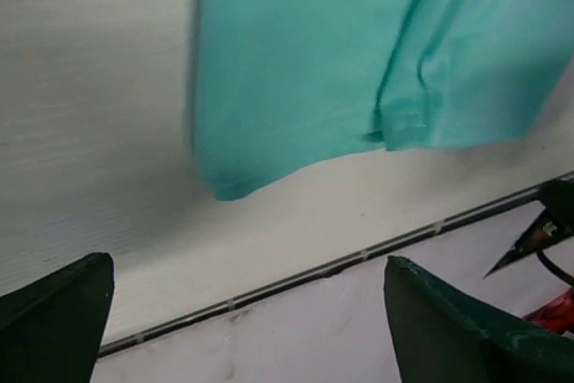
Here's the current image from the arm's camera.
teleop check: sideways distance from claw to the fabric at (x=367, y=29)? For the fabric at (x=367, y=29): 0.044 metres to the right.
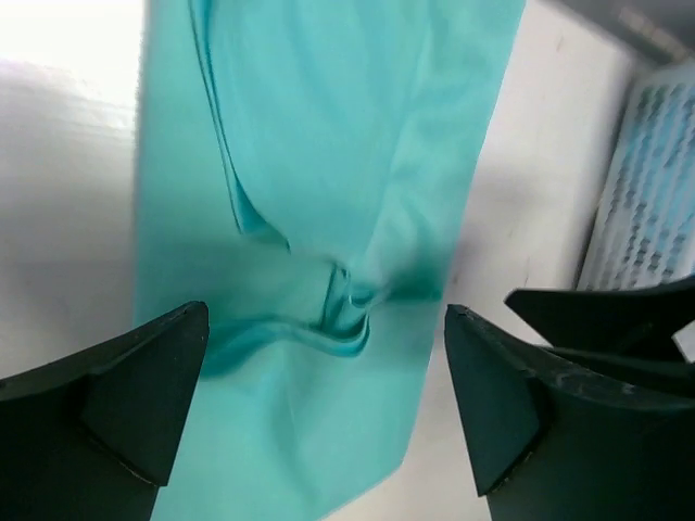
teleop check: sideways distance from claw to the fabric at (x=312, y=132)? For the fabric at (x=312, y=132): 0.010 metres to the left.
